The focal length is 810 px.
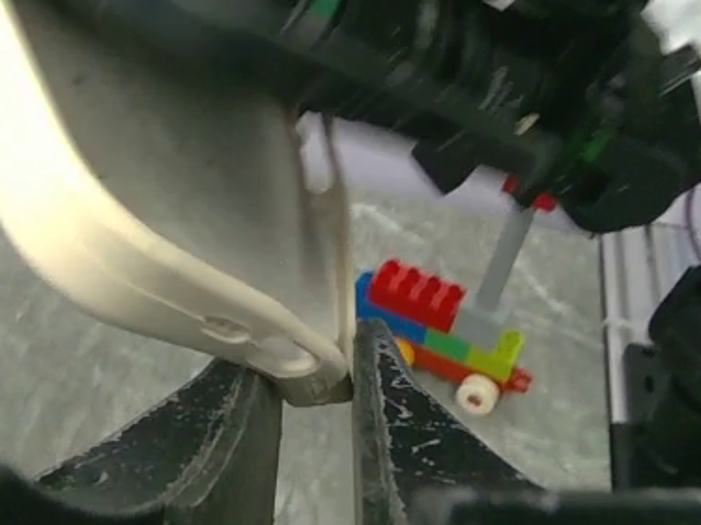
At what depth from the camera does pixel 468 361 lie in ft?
1.858

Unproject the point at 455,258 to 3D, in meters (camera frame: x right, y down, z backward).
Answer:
(0.092, -0.004, -0.712)

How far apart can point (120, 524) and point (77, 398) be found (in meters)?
0.530

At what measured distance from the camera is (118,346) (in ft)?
1.904

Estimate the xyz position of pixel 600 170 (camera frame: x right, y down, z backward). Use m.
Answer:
(0.090, -0.033, -0.289)

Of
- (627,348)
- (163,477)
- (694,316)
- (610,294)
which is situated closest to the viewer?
(163,477)

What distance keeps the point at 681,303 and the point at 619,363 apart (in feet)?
0.506

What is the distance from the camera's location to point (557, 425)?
1.886 ft

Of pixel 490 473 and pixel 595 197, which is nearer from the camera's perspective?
pixel 490 473

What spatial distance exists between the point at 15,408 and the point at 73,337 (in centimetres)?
7.1

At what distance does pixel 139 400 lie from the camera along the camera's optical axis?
545 millimetres

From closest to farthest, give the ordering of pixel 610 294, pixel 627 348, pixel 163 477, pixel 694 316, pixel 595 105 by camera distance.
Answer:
pixel 163 477 → pixel 595 105 → pixel 694 316 → pixel 627 348 → pixel 610 294

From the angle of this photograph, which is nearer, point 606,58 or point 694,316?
point 606,58

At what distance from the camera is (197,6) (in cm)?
16.1

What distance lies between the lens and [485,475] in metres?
0.079

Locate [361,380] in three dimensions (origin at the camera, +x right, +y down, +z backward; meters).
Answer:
(0.002, 0.016, -0.110)

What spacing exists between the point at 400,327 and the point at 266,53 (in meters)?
0.409

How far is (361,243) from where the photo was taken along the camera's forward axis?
0.711 meters

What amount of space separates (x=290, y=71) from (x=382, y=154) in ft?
1.973

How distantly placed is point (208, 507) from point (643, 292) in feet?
2.274

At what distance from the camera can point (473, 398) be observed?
1.868ft

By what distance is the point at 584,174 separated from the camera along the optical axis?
0.292 meters

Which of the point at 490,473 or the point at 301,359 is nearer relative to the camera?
the point at 490,473
